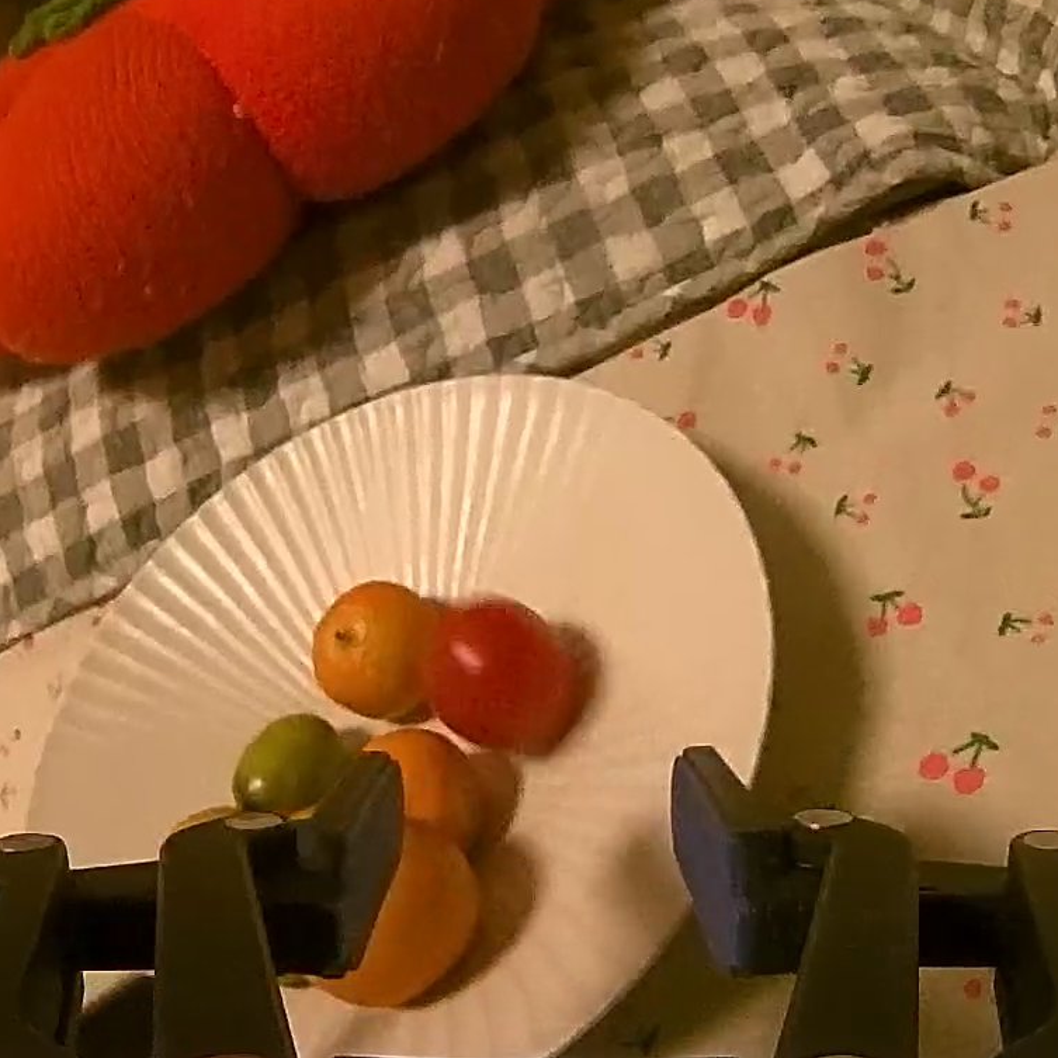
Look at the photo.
- If the photo is rotated 180 degrees, on which side of the green fruit at 291,759 does the red tomato at 502,670 appear, right or left?
- left
- If I put my fingers on the left side of the green fruit at 291,759, from the camera's view, are they between the green fruit at 291,759 and the red tomato at 502,670?
- no
